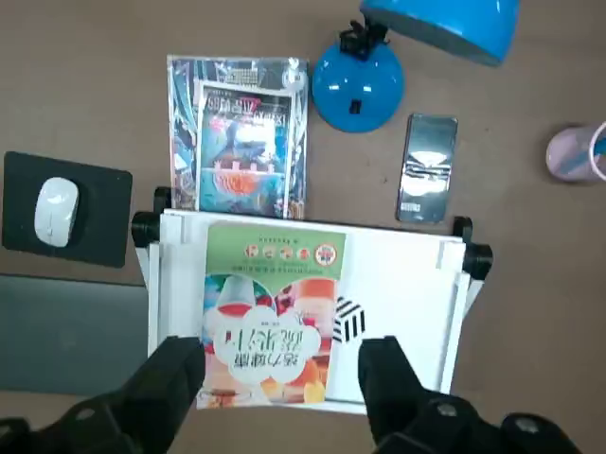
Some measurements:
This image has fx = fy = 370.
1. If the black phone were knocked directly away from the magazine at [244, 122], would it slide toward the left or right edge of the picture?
right
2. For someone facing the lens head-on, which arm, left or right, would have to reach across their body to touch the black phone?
right
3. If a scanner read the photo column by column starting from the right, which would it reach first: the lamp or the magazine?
the lamp
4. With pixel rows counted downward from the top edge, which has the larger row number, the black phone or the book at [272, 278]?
the book
